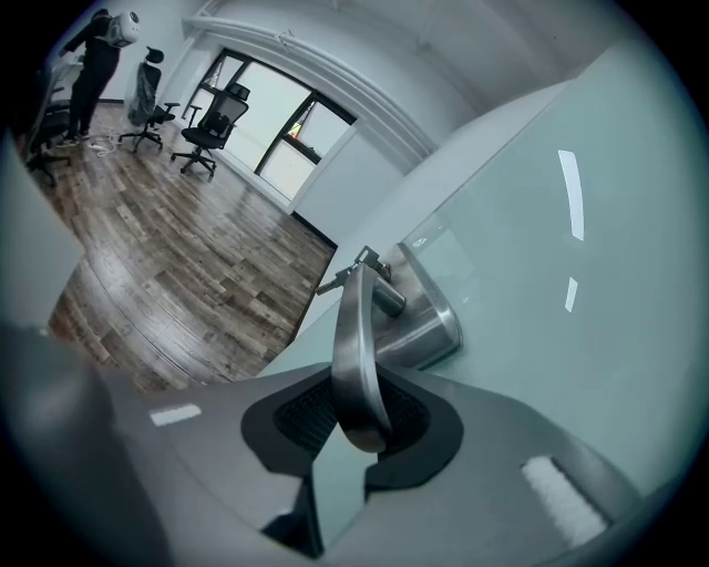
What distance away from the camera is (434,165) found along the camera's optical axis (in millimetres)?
1081

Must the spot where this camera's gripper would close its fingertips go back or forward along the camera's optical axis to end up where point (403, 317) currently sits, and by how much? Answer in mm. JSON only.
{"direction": "forward", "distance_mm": 41}

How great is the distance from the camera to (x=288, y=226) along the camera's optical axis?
2167 mm

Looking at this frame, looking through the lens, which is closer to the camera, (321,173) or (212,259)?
(212,259)

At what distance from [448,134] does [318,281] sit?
2.560m

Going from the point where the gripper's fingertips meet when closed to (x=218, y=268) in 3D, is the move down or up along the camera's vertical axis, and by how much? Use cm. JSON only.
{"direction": "up", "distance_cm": 12.9}

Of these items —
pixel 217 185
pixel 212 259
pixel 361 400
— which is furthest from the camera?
pixel 217 185

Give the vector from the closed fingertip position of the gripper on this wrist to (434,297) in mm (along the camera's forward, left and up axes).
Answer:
(35, -77, 36)

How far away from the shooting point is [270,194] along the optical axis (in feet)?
7.399

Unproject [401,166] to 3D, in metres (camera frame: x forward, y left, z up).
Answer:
(2.028, -0.626, 1.562)

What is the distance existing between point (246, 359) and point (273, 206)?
7.105ft

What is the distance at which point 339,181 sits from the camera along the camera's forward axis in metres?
2.176

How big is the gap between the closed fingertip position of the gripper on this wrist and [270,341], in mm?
1136

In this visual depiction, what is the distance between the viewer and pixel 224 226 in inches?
51.58

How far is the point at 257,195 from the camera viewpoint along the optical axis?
211.0cm

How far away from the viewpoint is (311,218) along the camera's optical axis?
8.049 ft

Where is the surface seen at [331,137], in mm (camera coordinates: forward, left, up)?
(2077, 376, 2140)

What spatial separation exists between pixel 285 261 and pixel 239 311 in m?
0.783

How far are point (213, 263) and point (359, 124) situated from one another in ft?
7.833

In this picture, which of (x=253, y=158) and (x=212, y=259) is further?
(x=253, y=158)

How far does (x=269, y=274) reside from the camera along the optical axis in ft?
4.594

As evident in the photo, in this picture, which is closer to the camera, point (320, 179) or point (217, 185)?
point (217, 185)

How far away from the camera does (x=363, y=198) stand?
89.83 inches

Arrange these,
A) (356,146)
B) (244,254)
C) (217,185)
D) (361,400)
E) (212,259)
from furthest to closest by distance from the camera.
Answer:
(356,146), (217,185), (244,254), (212,259), (361,400)

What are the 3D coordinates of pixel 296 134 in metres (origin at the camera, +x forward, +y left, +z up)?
(2.053, 0.945, 2.267)

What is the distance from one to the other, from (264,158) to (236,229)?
1.669 metres

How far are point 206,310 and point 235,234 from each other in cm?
86.4
